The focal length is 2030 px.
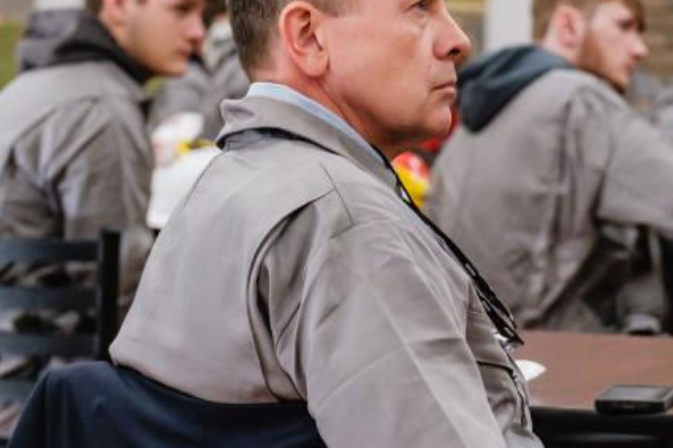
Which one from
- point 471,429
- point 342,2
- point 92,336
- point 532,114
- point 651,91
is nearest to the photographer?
point 471,429

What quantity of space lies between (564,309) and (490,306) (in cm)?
267

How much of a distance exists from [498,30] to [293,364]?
7749mm

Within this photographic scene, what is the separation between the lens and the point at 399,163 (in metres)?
5.93

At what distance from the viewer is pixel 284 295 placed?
1797 millimetres

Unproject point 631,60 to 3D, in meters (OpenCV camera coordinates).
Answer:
(0.76, -0.42, 5.24)

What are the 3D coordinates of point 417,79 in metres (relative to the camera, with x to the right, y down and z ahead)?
(0.08, -0.14, 2.03)

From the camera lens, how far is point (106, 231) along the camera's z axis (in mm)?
3590

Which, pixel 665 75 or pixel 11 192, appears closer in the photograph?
pixel 11 192

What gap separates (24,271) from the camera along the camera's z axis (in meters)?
4.04

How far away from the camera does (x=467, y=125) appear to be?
15.8 feet

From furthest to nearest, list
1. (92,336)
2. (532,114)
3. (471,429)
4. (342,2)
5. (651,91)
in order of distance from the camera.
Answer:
(651,91) > (532,114) > (92,336) > (342,2) > (471,429)

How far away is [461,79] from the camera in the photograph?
16.1 feet

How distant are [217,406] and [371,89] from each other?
1.26ft

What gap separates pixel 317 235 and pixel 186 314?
17 cm

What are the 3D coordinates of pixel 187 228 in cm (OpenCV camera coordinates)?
(-14, 0, 193)

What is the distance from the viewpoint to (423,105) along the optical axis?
6.67 feet

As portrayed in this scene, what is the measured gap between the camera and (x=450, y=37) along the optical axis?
2.06 meters

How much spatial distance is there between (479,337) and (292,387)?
21 centimetres

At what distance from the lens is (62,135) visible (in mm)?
4150

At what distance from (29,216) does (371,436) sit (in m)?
2.61

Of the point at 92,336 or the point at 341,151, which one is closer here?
the point at 341,151

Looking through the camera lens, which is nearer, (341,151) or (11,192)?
(341,151)
